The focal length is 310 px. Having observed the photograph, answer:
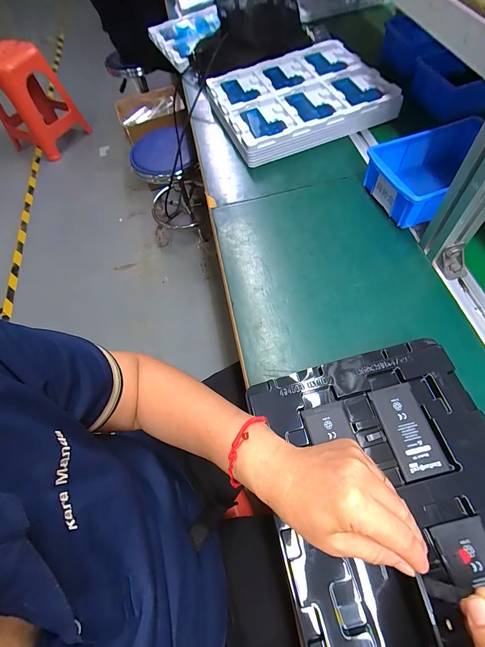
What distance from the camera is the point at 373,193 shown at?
19.90 inches

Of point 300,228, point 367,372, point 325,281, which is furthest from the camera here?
point 300,228

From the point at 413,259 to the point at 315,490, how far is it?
1.291ft

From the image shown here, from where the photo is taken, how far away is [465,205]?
0.363m

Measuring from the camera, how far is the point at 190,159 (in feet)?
3.693

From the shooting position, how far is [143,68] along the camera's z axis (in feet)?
5.260

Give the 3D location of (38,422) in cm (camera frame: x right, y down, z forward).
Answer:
(-14.8, 7.2, 22.2)

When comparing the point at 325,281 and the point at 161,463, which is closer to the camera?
the point at 161,463

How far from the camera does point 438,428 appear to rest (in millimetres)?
301

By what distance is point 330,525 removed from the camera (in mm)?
215

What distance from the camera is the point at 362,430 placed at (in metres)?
0.310

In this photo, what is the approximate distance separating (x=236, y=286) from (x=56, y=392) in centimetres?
28.4

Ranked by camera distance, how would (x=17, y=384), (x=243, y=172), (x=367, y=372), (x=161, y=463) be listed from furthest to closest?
(x=243, y=172), (x=161, y=463), (x=367, y=372), (x=17, y=384)

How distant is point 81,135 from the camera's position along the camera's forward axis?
1.871 metres

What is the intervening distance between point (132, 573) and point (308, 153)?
0.671m

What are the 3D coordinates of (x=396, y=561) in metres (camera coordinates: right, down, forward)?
(0.112, 0.174, 0.224)

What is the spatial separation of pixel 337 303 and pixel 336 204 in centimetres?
19.2

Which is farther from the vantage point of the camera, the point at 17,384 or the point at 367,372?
the point at 367,372

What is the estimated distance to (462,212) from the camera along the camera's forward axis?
1.216ft

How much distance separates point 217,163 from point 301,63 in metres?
0.331

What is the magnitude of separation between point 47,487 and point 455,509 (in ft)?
1.091

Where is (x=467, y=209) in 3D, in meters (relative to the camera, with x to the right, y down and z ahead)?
(0.270, -0.136, 0.367)

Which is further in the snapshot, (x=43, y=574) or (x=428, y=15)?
(x=428, y=15)
